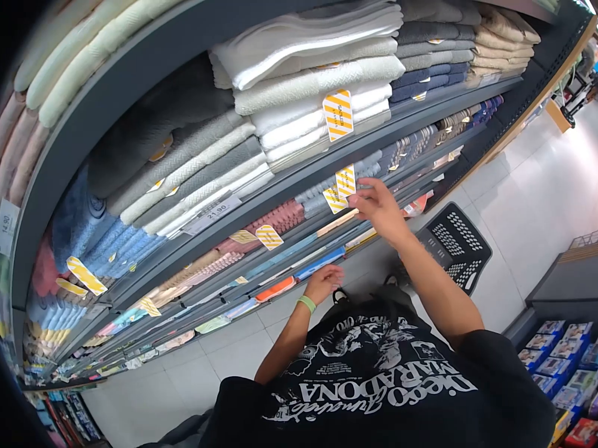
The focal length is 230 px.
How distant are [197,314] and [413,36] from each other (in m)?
1.151

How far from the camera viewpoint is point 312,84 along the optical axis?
0.203 meters

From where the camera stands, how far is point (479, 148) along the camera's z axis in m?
0.677

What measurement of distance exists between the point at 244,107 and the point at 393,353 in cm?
39.0

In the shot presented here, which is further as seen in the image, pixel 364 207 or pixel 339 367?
pixel 364 207

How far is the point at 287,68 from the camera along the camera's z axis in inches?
7.34

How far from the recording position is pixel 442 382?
19.0 centimetres

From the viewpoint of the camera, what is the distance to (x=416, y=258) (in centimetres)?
35.9

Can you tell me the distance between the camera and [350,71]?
0.207 m

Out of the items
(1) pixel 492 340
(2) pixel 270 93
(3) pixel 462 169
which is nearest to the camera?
(2) pixel 270 93

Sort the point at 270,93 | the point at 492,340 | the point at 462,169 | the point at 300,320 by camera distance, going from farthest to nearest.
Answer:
1. the point at 462,169
2. the point at 300,320
3. the point at 492,340
4. the point at 270,93

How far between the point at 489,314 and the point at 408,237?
1511mm

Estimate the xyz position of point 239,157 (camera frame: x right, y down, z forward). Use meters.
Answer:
(-0.074, -0.079, 0.266)

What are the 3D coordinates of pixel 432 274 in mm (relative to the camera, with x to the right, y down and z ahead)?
(226, 88, 339)

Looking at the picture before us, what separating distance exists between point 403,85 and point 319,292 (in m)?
0.456

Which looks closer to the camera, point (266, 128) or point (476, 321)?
point (266, 128)

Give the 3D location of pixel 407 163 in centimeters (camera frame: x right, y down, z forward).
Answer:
(29.0, -16.6, 55.8)

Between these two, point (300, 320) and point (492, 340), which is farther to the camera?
point (300, 320)

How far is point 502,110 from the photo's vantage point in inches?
18.50

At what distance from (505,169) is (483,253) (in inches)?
41.21

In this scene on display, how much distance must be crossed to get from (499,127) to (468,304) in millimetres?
686

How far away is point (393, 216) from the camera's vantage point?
37.9 centimetres

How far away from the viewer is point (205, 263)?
478mm
